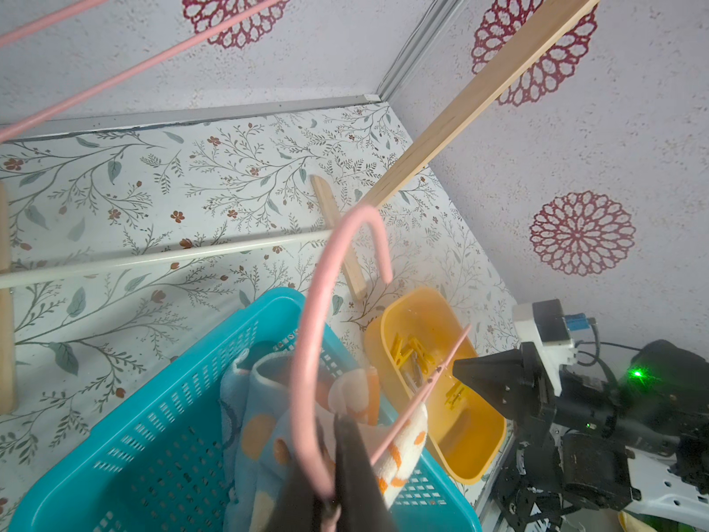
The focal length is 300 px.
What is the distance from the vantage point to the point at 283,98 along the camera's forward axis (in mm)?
598

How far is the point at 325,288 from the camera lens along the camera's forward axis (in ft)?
0.214

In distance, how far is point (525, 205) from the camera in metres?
0.698

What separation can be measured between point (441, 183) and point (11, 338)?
822 mm

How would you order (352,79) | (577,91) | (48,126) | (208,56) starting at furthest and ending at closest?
(352,79) → (577,91) → (208,56) → (48,126)

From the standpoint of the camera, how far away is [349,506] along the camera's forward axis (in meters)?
0.064

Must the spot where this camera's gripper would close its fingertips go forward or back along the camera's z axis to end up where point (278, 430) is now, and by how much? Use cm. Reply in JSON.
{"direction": "forward", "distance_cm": 19.9}

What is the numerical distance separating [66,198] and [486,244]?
814mm

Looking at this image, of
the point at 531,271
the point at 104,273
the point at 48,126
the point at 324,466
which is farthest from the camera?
the point at 531,271

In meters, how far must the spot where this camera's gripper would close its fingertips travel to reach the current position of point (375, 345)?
0.350

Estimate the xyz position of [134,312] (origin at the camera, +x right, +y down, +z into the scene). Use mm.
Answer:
(-247, 49, 320)

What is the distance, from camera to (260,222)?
1.439ft

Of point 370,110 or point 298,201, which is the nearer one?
point 298,201

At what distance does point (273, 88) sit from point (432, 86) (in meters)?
0.403

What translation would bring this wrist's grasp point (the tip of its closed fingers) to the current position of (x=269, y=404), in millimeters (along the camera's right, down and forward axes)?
(-85, 87, 213)

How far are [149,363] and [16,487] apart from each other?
12.5 centimetres

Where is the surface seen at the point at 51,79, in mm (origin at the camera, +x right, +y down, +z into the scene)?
(-362, -209, 329)

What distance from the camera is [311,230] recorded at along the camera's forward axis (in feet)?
1.584

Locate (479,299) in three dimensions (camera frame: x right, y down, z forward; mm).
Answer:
(266, 67, 659)

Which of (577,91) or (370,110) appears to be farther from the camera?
(370,110)

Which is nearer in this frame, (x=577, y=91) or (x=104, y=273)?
(x=104, y=273)

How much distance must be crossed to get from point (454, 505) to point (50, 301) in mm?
461

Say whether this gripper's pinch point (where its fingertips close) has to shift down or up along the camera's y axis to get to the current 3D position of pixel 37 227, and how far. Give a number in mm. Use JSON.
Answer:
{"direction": "up", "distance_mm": 89}

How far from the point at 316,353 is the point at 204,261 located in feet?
1.204

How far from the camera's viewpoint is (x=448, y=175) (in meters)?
0.791

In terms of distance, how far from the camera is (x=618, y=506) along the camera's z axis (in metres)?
0.307

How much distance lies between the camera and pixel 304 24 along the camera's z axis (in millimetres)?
493
